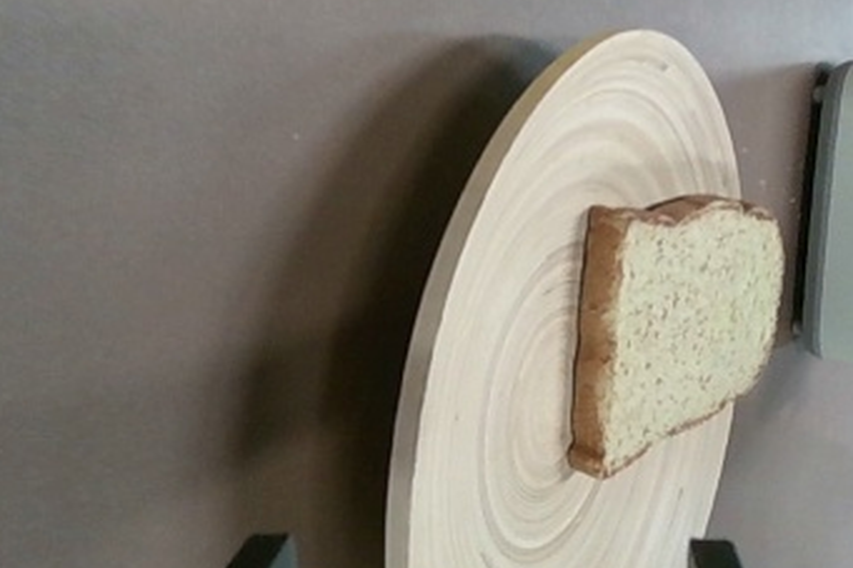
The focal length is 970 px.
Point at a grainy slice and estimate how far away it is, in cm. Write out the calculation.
Position in the image: (674, 329)
Opposite edges: (671, 433), (686, 196)
Span in pixels = sqrt((686 - 671)^2 + (433 - 196)^2) = 237 px
True span ≈ 10.9 cm
Depth = focal length * true span / span in pixels = 970 * 10.9 / 237 = 44.6 cm
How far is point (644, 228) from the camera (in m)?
0.40
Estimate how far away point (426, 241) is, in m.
0.33
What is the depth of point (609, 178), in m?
0.40
